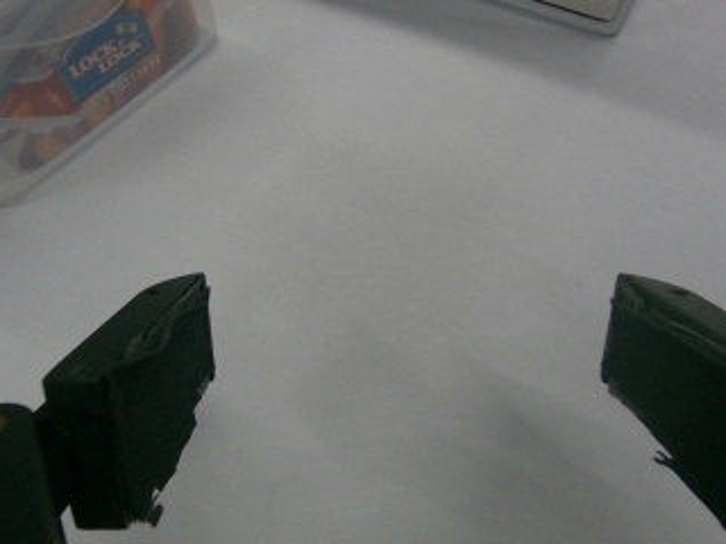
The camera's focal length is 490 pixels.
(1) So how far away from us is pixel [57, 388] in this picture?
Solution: about 6.3 centimetres
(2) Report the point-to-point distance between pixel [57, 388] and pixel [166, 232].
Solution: about 10.1 centimetres
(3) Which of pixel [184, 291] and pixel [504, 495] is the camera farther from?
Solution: pixel [504, 495]
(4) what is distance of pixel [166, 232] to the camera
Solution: about 15.7 centimetres
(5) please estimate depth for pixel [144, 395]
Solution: about 7.0 centimetres
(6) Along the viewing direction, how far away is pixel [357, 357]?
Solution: about 13.6 centimetres
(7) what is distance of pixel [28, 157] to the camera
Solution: about 16.0 centimetres
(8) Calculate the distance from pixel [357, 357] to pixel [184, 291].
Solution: about 6.0 centimetres
